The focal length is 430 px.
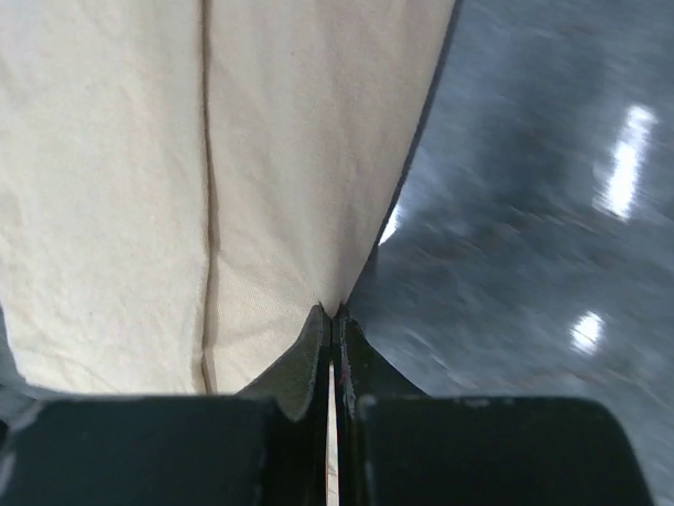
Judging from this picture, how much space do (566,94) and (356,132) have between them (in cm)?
5.4

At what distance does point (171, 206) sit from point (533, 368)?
13.6 cm

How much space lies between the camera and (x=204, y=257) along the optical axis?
0.161m

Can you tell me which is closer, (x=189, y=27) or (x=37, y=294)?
(x=189, y=27)

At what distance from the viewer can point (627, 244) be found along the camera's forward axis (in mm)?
109

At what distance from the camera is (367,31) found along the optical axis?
0.112m

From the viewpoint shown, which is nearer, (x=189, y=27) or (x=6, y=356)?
(x=189, y=27)

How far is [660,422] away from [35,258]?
0.259 metres

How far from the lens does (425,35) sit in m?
0.109

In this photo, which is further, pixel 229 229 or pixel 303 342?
pixel 229 229

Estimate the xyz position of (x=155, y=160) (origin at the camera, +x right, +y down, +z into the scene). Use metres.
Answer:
(-0.066, -0.034, 0.156)

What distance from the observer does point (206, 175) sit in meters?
0.148

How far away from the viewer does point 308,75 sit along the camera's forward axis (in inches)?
4.78

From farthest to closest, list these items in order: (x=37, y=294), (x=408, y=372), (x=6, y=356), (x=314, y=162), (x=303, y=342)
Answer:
(x=6, y=356) → (x=37, y=294) → (x=408, y=372) → (x=314, y=162) → (x=303, y=342)

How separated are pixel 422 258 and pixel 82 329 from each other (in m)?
0.176

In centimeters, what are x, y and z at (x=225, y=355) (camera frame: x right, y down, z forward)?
(-4.6, 4.2, 17.6)

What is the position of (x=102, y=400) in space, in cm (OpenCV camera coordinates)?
(-1.9, 1.2, 3.4)

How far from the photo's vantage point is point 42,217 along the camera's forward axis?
0.195 m

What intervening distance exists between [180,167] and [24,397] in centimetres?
23.6

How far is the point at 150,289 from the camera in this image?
0.181 meters

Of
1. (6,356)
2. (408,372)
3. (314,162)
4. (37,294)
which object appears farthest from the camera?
(6,356)

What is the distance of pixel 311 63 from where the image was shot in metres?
0.120

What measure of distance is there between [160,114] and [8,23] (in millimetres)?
75
